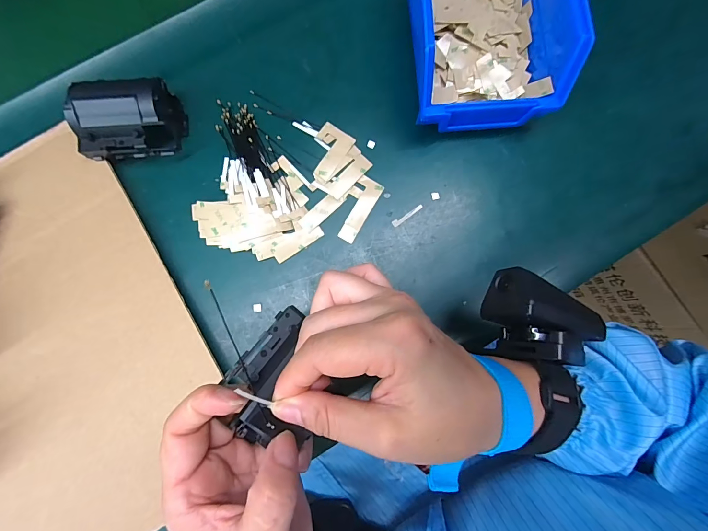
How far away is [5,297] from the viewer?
0.855 ft

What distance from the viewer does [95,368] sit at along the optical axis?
0.820 feet

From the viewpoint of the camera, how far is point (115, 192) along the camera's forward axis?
25.9 centimetres

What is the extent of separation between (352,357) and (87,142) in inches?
10.27

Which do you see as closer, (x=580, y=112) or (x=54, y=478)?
(x=54, y=478)

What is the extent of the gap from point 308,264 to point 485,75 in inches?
8.04

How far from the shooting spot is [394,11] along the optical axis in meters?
0.29

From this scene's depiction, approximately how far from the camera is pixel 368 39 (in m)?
0.29

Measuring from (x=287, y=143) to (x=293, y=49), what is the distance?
85mm

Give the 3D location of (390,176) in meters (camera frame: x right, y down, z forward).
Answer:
(0.030, -0.073, 0.280)

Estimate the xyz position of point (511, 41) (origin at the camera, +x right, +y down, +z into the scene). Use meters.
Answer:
(0.124, -0.175, 0.269)

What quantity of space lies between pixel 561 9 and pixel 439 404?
278 mm

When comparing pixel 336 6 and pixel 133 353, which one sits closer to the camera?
pixel 133 353

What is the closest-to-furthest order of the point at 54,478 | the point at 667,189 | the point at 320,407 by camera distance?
the point at 320,407
the point at 54,478
the point at 667,189

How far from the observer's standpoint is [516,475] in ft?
0.74

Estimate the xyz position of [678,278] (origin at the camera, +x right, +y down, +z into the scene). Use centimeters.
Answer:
(43.0, 1.8, 45.4)

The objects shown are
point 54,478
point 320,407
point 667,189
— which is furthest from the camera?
point 667,189

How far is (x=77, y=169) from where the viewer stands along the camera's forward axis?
0.854 feet

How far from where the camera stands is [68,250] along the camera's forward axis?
259mm

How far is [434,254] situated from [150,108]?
235 mm

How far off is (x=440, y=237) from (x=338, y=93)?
0.15 metres

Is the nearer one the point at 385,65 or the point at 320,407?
the point at 320,407

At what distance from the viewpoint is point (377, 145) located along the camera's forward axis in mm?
282
